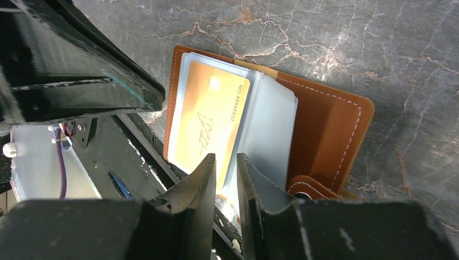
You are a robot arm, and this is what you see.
[request] Hit the open card holder near (x=325, y=130) from its right side, as seen in the image: would it move toward the picture's middle?
[reply] yes
[request] If the goal is to get the open card holder near (x=325, y=130) farther from the photo's vertical midline, should I tap its right or left side?
[reply] left
